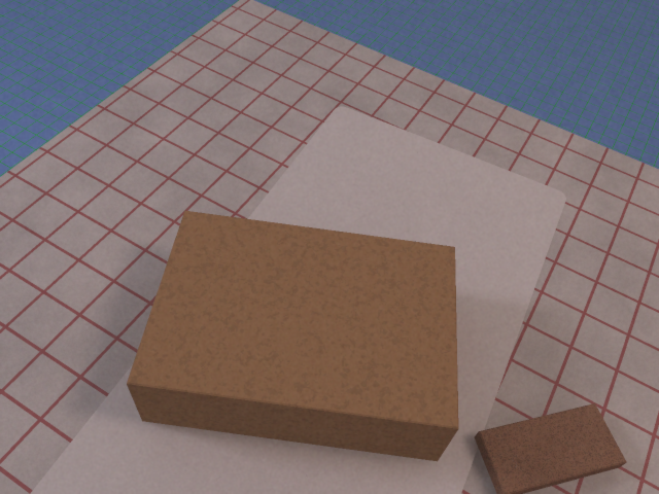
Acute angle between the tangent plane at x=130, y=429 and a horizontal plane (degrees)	0
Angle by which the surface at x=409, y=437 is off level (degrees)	90
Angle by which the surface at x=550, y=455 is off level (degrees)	0
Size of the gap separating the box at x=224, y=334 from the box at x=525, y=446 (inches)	1
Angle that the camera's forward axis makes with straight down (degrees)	38
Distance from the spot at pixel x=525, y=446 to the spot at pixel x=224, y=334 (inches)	8
